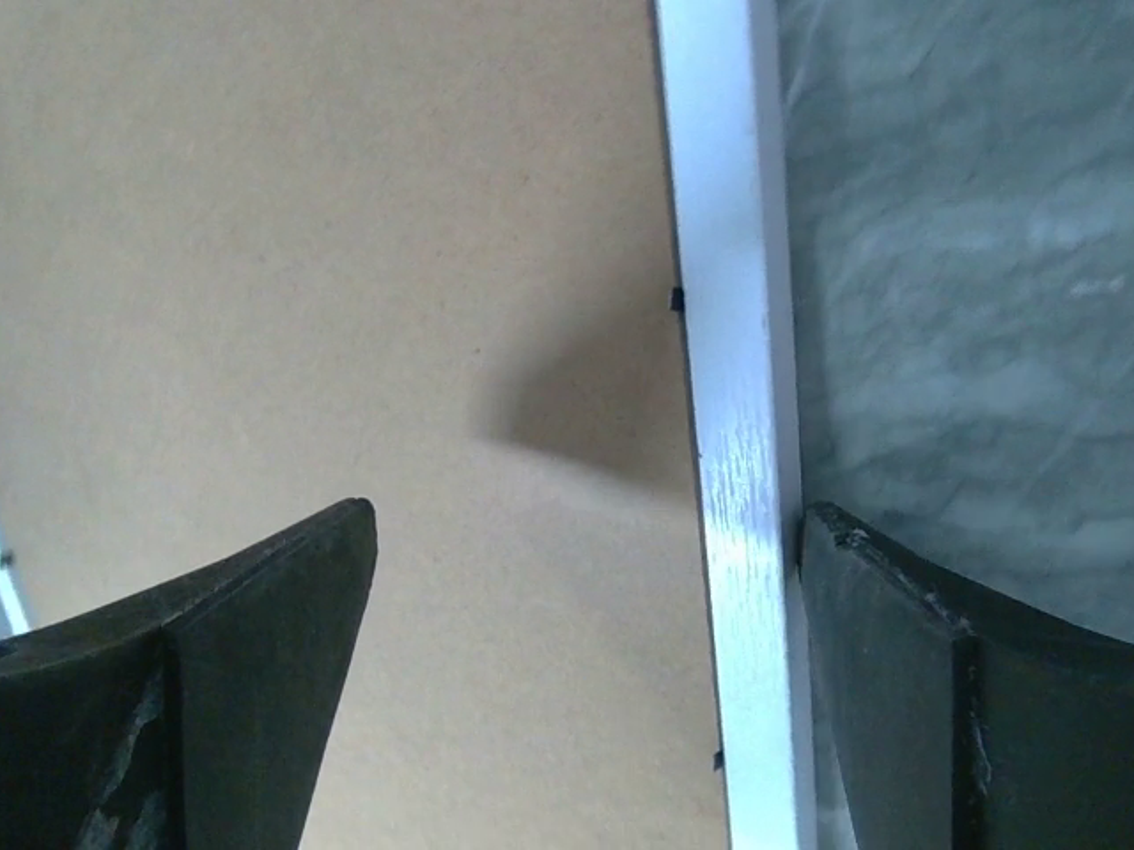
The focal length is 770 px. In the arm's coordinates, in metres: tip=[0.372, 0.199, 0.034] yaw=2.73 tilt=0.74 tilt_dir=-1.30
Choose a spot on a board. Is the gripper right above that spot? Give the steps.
Board: at (295, 264)
Where the gripper would land: (631, 485)
Offset right in the image ≈ -0.095 m
Offset up in the image ≈ 0.041 m
Image right, in the arm's axes = (cos(yaw), sin(yaw)) = (cos(2.73), sin(2.73)) = (-0.916, 0.400)
Image up, in the arm's axes = (-sin(yaw), cos(yaw)) = (-0.400, -0.916)
Move = offset right · image right + offset up · image up = -0.095 · (-0.916, 0.400) + 0.041 · (-0.400, -0.916) = (0.071, -0.076) m
New position = tip + move = (0.372, 0.199) + (0.071, -0.076) = (0.443, 0.123) m
Distance to move = √(0.071² + (-0.076)²) = 0.104 m
Lined up (within 0.02 m)? 0.104 ≥ 0.02, so no
